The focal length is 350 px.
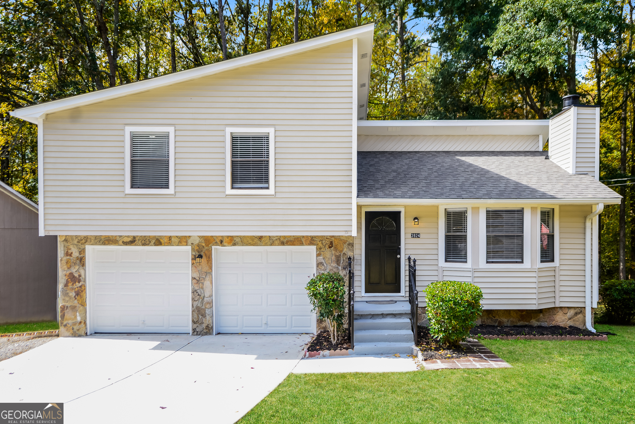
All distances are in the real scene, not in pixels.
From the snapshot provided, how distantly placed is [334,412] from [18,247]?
9194 mm

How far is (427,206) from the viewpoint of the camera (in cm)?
770

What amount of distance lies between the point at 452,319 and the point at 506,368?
1014 millimetres

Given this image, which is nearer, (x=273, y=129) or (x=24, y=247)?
(x=273, y=129)

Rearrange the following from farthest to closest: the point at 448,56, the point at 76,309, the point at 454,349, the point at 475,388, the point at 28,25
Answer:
the point at 448,56, the point at 28,25, the point at 76,309, the point at 454,349, the point at 475,388

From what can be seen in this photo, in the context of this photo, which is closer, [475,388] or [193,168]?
[475,388]

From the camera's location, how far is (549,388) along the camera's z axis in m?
4.66

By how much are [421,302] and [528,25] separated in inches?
385

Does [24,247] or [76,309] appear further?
[24,247]

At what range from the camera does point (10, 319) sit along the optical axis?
876cm

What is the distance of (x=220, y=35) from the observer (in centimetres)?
1694

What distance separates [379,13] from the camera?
698 inches

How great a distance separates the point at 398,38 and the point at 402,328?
1585cm

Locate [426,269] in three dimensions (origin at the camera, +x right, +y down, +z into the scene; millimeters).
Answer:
(2394, 1265, 7656)

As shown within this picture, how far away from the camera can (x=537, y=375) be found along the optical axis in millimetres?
5051

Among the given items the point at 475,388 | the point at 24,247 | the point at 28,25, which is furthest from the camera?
the point at 28,25

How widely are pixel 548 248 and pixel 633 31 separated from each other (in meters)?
8.73

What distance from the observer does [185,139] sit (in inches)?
262

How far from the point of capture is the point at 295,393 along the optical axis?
183 inches

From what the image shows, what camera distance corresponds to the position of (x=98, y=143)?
6.62 meters

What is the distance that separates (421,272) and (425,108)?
11364 millimetres

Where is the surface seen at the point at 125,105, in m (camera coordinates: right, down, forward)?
(-3.67, -2.03, 6.64)

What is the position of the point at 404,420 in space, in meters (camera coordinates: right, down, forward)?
(0.99, 2.35, 3.93)
